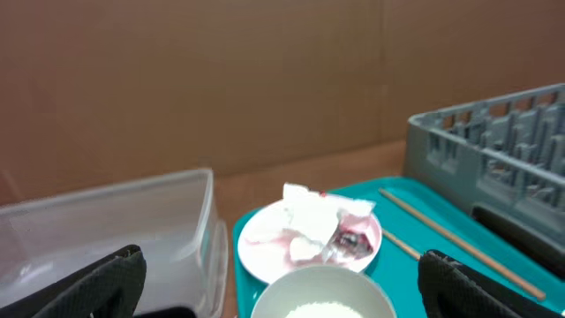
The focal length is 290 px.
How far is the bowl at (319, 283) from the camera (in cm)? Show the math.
Actual size ~ 10.7 cm
Edges: (264, 291), (383, 291)
Apparent size = 383 - 264 = 119 px
Depth = focal length * actual size / apparent size = 290 * 10.7 / 119 = 26.1 cm
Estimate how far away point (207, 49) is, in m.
0.533
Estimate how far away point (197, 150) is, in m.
0.602
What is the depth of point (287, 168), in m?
0.623
